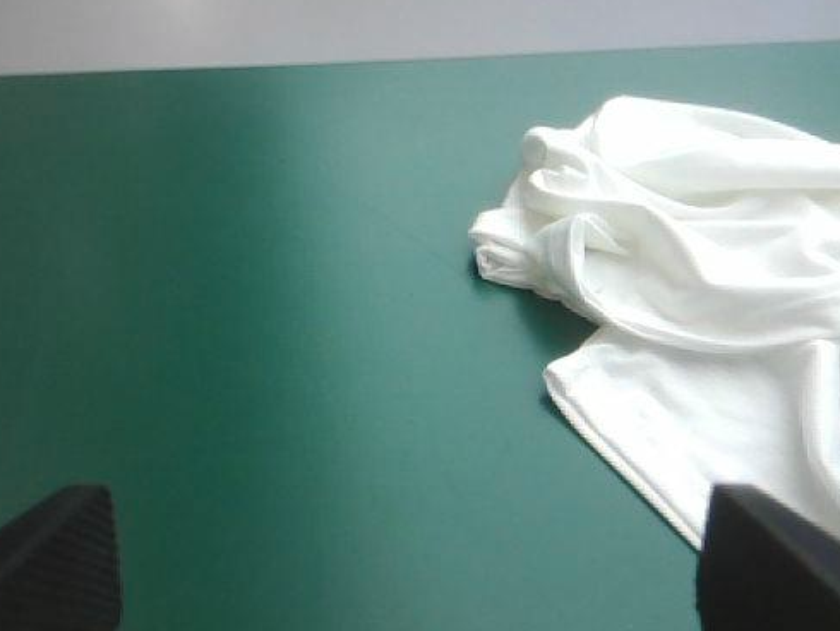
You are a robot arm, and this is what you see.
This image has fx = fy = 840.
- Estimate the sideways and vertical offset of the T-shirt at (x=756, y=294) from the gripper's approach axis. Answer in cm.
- right by 17.0 cm, down by 6.2 cm
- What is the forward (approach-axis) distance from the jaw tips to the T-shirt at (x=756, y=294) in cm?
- 28.6 cm
